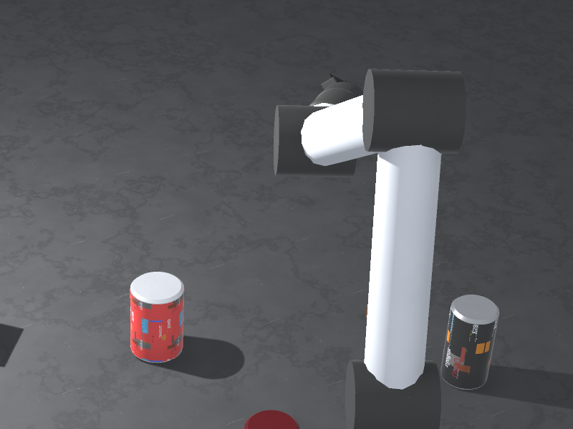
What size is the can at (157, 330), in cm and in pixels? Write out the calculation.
True size ~ 12.7 cm
Edge pixels: (157, 272), (157, 362)
Size in the image = 362 - 272 = 90 px
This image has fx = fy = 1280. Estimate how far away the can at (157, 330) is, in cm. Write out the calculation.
Distance from the camera = focal length * true size / size in the image = 1280 * 12.7 / 90 = 180.6 cm
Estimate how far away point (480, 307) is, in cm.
173.8
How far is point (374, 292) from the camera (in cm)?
142.4
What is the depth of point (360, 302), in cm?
193.8
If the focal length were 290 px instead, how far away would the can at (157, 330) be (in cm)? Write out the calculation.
Distance from the camera = focal length * true size / size in the image = 290 * 12.7 / 90 = 40.9 cm
